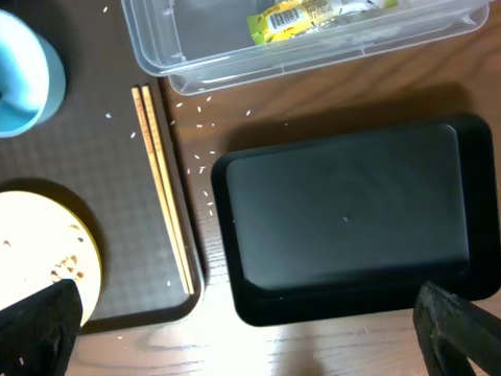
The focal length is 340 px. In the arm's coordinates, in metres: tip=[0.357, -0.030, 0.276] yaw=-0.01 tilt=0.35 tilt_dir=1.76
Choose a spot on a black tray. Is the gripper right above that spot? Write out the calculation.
Black tray: at (358, 215)
Spot straight below the gripper: (262, 195)
Offset right in the picture ≈ 0.104 m
Offset up in the picture ≈ -0.021 m
Picture right, in the arm's axes = (cos(yaw), sin(yaw)) = (cos(-0.01), sin(-0.01)) = (1.000, -0.010)
Picture up, in the arm's axes = (-sin(yaw), cos(yaw)) = (0.010, 1.000)
Move = offset right × picture right + offset up × picture up = 0.104 × (1.000, -0.010) + (-0.021) × (0.010, 1.000) = (0.104, -0.022) m
Goal = tip + move = (0.357, -0.030) + (0.104, -0.022) = (0.461, -0.052) m
Distance to move = √(0.104² + (-0.022)²) = 0.106 m
Lined up (within 0.02 m)? 0.106 ≥ 0.02, so no
